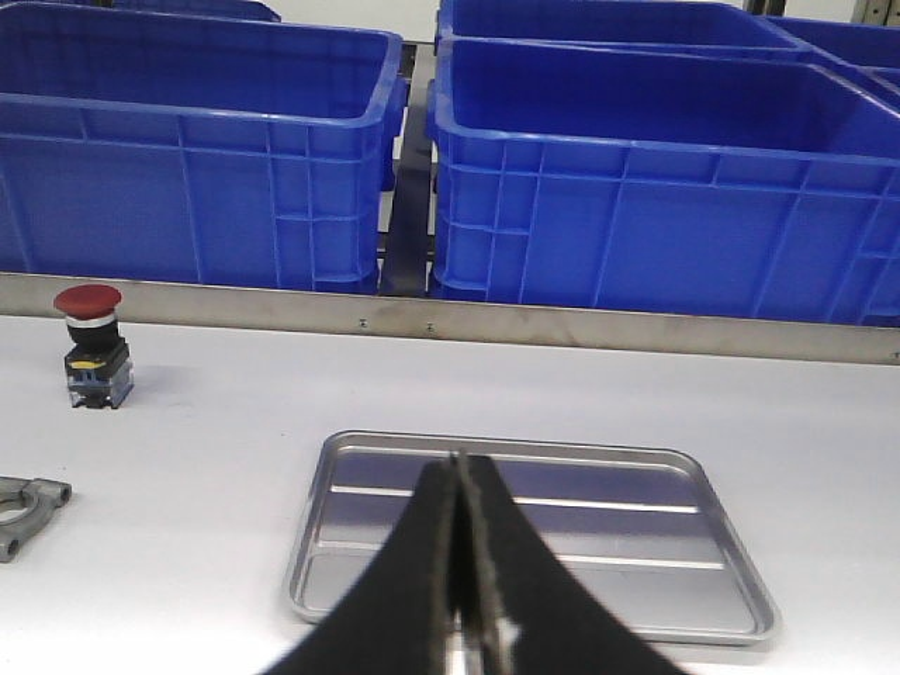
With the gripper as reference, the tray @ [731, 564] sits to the right.
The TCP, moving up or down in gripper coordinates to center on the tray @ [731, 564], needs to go 0.180 metres down.
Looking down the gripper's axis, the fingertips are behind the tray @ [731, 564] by 0.205 metres.
